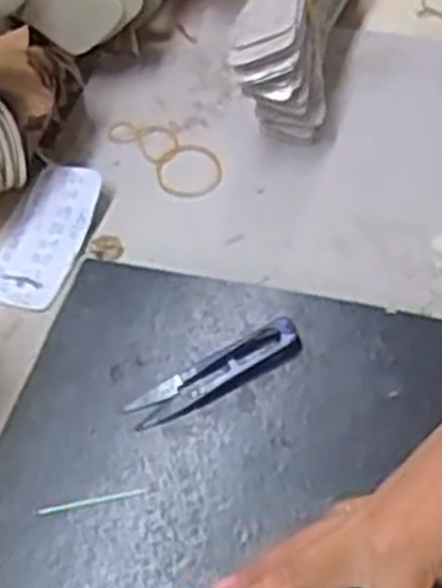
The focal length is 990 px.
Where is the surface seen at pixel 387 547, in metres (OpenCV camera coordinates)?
(0.063, 0.096, 0.374)

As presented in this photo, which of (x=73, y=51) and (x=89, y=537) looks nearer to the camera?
(x=89, y=537)

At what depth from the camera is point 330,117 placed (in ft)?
2.128

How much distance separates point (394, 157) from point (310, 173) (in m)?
0.055

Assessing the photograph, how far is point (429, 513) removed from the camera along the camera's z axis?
37.6 cm

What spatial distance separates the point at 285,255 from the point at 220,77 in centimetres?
16.5

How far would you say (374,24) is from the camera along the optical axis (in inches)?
27.32

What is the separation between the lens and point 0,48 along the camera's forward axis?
0.633 m

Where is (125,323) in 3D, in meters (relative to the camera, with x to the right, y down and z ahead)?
(-0.055, 0.017, 0.577)

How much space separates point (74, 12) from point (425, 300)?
30.9 cm

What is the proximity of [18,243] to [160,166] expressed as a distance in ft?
0.351

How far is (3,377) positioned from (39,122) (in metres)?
0.160

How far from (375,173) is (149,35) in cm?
21.2

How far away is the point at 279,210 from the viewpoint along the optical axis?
627mm

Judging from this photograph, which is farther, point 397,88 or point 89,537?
point 397,88

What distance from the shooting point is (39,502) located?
20.79 inches

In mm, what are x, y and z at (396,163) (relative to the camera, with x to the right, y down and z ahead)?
(113, -84, 630)

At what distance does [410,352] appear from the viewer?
0.537 m

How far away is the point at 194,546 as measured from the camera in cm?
50.5

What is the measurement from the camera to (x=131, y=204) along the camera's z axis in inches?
25.53

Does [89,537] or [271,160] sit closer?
[89,537]
